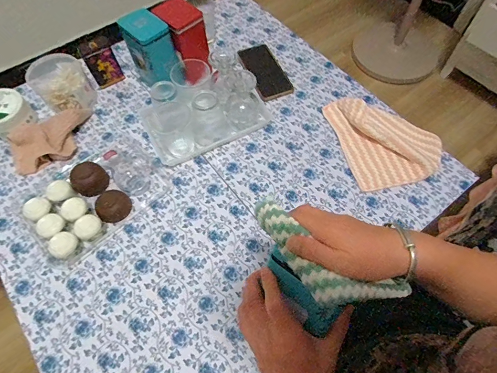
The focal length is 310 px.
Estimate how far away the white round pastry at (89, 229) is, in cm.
52.4
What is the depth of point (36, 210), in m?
0.525
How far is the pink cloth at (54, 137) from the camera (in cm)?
61.1
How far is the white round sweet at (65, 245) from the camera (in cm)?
51.2
